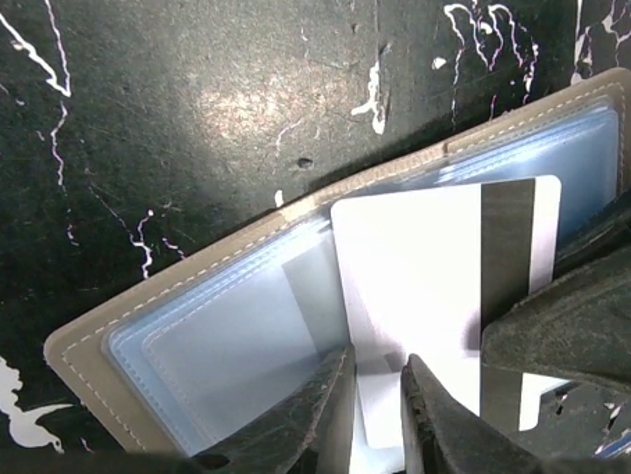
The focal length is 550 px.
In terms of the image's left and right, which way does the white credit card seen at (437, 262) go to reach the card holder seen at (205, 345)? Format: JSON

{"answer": "left"}

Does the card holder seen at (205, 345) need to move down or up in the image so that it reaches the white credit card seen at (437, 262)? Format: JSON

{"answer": "up"}

